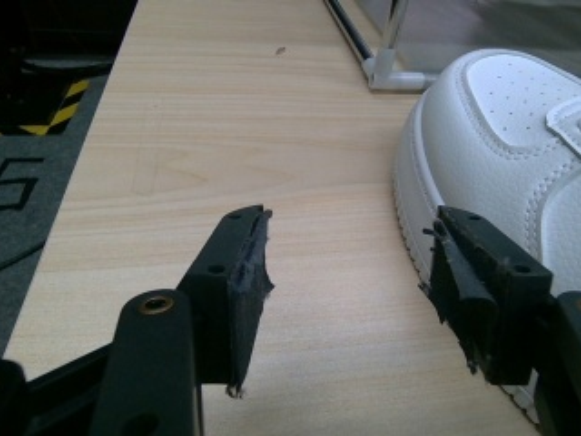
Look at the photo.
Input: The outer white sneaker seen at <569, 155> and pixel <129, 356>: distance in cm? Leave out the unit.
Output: 13
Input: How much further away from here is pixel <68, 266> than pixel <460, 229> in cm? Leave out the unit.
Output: 6
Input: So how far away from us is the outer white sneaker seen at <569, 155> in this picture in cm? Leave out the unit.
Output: 11
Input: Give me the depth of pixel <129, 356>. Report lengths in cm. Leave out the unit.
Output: 6
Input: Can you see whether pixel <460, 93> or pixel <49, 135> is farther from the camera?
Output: pixel <49, 135>
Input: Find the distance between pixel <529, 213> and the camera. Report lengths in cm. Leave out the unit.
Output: 11
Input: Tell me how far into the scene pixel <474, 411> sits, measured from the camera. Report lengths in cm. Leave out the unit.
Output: 12
